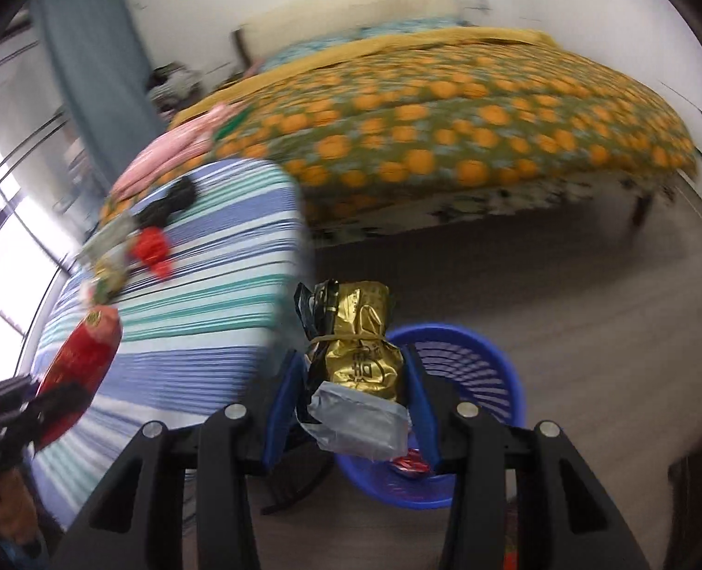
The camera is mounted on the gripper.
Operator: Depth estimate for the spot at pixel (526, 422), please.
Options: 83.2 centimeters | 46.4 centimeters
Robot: 46.4 centimeters
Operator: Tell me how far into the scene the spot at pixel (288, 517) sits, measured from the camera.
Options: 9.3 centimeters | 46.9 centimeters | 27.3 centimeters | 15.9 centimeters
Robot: 46.9 centimeters
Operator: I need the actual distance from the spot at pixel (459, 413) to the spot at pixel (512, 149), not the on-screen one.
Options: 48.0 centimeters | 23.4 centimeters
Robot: 48.0 centimeters
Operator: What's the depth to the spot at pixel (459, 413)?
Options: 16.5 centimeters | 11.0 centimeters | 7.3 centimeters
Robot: 7.3 centimeters
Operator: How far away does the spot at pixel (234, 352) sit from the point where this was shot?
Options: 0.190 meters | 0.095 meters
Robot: 0.190 meters
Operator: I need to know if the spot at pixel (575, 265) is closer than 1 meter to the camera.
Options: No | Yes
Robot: Yes
